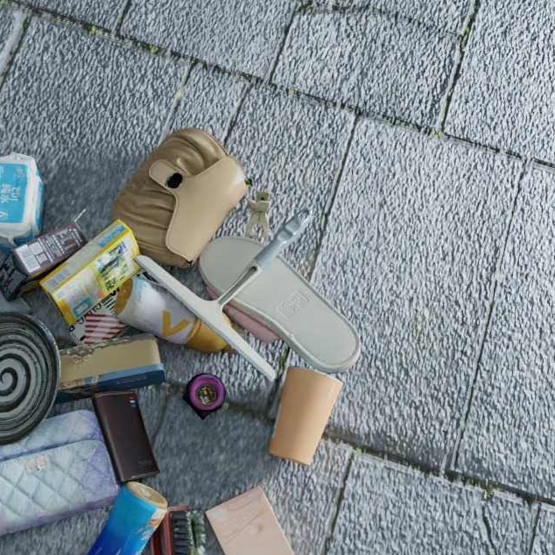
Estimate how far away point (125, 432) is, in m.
1.069
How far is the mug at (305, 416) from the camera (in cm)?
109.9
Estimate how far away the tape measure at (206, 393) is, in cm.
111.9
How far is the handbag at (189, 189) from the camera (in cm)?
115.9
